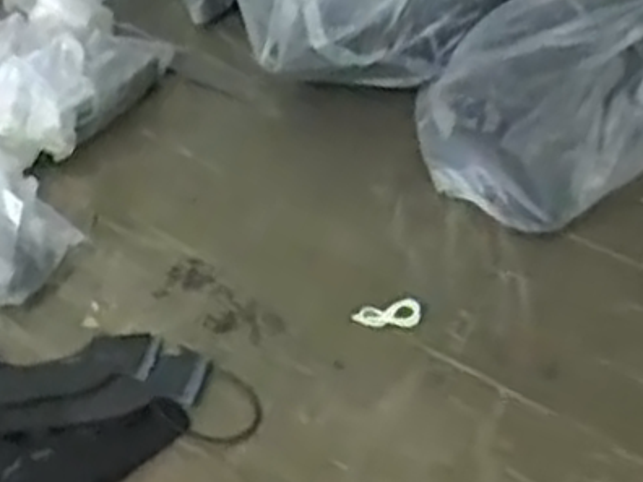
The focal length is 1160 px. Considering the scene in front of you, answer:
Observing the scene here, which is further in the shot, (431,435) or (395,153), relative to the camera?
(395,153)

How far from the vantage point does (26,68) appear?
0.651 meters

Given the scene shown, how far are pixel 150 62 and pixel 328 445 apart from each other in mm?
314

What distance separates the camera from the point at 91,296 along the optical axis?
0.621 metres

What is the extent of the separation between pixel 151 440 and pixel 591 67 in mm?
301

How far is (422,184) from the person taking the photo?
0.703m

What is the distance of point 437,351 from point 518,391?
0.143 ft

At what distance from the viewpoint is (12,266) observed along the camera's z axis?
0.596 m

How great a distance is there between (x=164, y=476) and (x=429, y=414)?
0.420 feet

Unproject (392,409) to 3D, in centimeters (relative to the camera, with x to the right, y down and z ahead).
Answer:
(3.2, 8.0, 56.9)

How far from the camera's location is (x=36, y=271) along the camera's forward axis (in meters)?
0.607

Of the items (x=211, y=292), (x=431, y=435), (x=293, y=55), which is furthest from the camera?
(x=293, y=55)

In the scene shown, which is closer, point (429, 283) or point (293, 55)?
point (429, 283)

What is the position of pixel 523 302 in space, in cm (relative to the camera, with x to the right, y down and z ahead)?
(10.2, 3.1, 62.1)

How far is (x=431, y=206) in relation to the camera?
0.690 m

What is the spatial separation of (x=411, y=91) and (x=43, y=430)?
0.345 metres

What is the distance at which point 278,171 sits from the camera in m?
0.714

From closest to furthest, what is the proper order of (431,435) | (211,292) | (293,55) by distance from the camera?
(431,435)
(211,292)
(293,55)

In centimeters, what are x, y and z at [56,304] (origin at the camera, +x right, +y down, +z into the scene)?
(-14.4, 3.5, 61.9)

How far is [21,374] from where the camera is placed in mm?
568

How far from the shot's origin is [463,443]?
1.813 feet

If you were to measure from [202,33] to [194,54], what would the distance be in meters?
0.035

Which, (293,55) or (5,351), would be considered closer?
(5,351)
